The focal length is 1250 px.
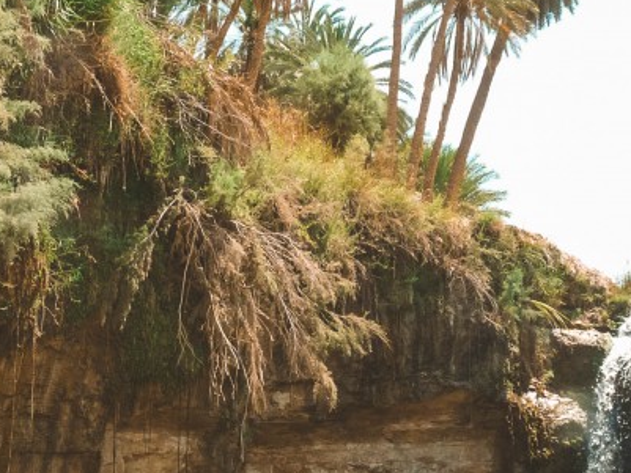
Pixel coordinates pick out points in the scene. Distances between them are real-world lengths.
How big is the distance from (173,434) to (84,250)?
8.69 ft

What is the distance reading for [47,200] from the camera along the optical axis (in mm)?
12565

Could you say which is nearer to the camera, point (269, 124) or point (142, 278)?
point (142, 278)

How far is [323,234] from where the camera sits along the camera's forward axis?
17.4 m

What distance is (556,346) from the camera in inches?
793

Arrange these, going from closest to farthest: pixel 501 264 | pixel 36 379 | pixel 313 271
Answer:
pixel 36 379, pixel 313 271, pixel 501 264

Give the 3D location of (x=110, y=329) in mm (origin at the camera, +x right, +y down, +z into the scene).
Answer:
(-2345, 1064, 14252)

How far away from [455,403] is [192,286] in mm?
5083

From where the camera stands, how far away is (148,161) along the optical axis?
14929 mm

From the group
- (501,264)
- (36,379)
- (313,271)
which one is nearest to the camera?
(36,379)

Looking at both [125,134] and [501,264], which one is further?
[501,264]

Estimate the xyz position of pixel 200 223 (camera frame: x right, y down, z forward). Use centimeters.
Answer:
(-137, -14, 1488)

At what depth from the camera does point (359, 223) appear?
18.2 m

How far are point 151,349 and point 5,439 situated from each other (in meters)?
2.08

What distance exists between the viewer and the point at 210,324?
14.7 m

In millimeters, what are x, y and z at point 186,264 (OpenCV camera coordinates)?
(-1508, 334, 14596)

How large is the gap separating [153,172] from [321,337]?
315cm

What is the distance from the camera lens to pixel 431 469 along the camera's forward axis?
17.8m

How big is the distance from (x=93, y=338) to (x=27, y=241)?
6.16ft

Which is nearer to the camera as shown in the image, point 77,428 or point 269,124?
point 77,428

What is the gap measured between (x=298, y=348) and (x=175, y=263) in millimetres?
1870

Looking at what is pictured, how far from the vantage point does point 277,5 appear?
2518cm

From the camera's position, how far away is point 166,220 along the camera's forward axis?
48.7 feet
